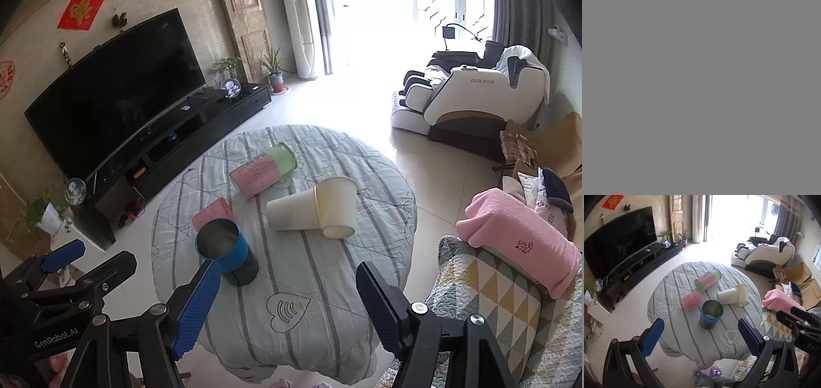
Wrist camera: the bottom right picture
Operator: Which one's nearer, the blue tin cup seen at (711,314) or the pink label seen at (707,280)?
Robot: That would be the blue tin cup.
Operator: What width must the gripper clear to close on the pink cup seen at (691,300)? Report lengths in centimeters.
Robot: 6.7 centimeters, roughly.
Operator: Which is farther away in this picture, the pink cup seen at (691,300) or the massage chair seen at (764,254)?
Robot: The massage chair.
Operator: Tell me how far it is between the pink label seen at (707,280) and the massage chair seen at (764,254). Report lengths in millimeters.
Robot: Looks like 1563 millimeters.
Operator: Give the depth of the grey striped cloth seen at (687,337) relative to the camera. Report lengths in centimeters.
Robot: The depth is 29.7 centimeters.
